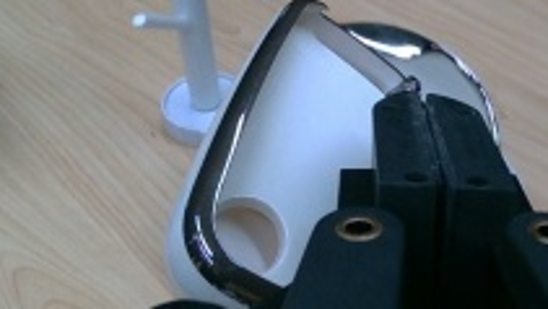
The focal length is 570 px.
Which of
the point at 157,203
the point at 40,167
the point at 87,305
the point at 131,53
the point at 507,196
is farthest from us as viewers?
the point at 131,53

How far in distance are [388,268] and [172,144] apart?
33.1cm

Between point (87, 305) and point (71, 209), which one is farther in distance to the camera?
point (71, 209)

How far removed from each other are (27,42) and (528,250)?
466 mm

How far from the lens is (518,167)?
352mm

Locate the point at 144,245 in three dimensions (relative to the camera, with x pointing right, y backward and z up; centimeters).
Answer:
(-7.0, -33.7, -5.0)

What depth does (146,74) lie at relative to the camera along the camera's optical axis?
1.424 feet

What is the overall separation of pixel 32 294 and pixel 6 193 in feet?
0.25

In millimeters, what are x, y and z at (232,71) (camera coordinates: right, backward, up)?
(-29, -431, 62)

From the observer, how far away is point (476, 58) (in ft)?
1.40

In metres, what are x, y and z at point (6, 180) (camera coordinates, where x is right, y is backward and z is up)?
(-0.158, -0.375, -0.015)

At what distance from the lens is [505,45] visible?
1.427 ft

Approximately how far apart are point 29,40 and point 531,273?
469mm

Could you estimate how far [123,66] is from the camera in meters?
0.44

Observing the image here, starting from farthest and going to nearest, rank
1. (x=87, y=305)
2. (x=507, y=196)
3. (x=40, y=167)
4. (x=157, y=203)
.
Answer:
(x=40, y=167)
(x=157, y=203)
(x=87, y=305)
(x=507, y=196)

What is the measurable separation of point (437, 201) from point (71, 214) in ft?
1.01

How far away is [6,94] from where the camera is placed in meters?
0.43

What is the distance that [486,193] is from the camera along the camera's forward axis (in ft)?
0.24

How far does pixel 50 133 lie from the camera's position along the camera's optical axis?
39.9cm

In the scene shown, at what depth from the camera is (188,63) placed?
0.36m

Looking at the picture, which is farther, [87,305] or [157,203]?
[157,203]

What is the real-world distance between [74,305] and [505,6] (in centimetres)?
40.0
